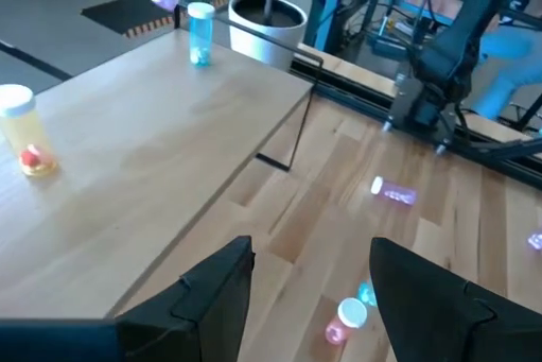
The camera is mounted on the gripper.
If the photo is cropped starting at the lower edge, would the pink bottle at (349,320) be removed before the yellow bottle at (10,102)?

yes

A guess about which side of the yellow bottle at (10,102) the pink bottle at (349,320) is on turned out correct. Which side was guessed, right or left?

right

Copying the photo's arrangement of the pink bottle at (349,320) and the yellow bottle at (10,102) onto a shelf, which side would the pink bottle at (349,320) occupy, right or left?

right

Pulled directly away from the camera, would the yellow bottle at (10,102) lead the way ahead of the pink bottle at (349,320)?

no

Scanning this photo from top to bottom, which do you reach first, the pink bottle at (349,320) or the yellow bottle at (10,102)?

the yellow bottle

